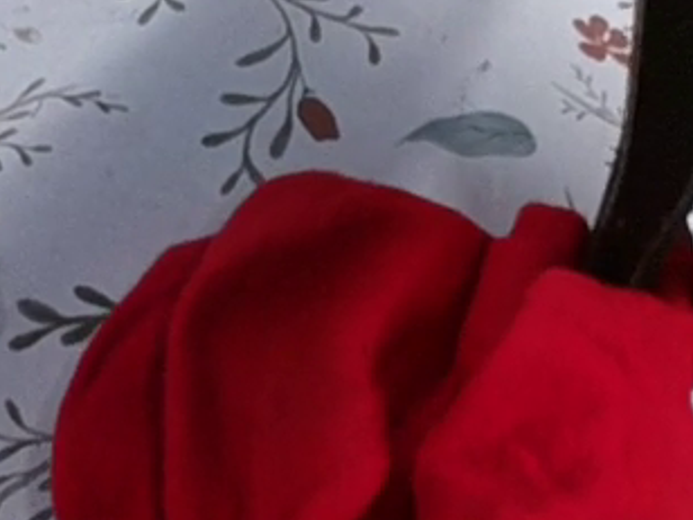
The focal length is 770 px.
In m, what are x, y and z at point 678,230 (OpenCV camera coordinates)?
(0.043, -0.004, 0.094)

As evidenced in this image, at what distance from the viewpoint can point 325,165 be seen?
13.6 centimetres

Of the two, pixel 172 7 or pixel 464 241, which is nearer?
pixel 464 241

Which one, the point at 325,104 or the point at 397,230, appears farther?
the point at 325,104

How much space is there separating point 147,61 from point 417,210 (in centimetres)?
5.8

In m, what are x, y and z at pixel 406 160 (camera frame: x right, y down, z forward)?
(0.011, -0.018, 0.142)

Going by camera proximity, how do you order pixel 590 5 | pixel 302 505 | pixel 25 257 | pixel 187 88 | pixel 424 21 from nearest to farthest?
pixel 302 505 → pixel 25 257 → pixel 187 88 → pixel 424 21 → pixel 590 5

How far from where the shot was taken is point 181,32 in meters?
0.141

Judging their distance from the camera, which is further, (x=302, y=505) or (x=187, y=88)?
(x=187, y=88)

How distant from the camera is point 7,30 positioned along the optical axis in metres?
0.130

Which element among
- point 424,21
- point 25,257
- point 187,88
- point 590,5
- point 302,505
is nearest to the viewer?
point 302,505

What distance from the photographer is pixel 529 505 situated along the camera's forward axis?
0.082 metres

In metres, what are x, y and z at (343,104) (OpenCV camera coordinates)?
(-0.001, -0.030, 0.144)

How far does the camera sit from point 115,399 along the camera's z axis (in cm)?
9.7

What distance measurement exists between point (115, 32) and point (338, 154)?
48mm

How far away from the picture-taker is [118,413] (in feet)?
0.316

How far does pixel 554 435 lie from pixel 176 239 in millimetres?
66

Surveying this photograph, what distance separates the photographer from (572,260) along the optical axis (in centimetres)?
11.1

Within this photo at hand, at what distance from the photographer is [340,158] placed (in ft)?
0.451

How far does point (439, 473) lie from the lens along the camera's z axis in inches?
3.38

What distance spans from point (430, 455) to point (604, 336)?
2.7 cm

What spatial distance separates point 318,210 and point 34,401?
5.1 cm
